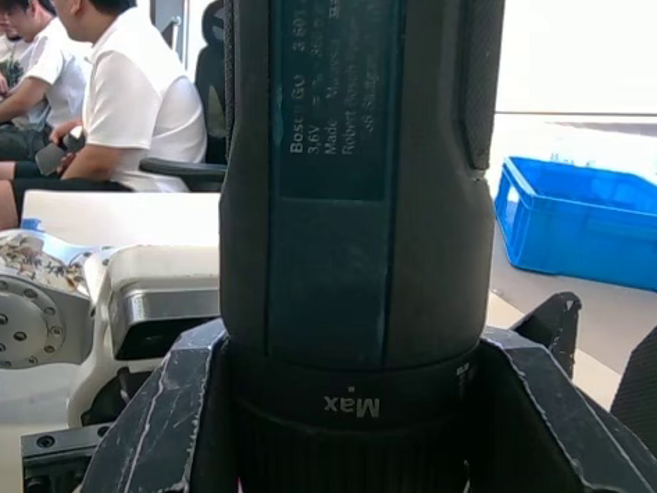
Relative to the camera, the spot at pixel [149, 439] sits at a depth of 6.0 cm.
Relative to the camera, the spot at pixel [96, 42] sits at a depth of 143.2 cm.
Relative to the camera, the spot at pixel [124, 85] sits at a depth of 131.3 cm.
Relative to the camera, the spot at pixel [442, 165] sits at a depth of 6.7 cm.
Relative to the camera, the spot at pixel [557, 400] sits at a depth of 6.7 cm.
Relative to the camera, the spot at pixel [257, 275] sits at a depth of 7.0 cm.
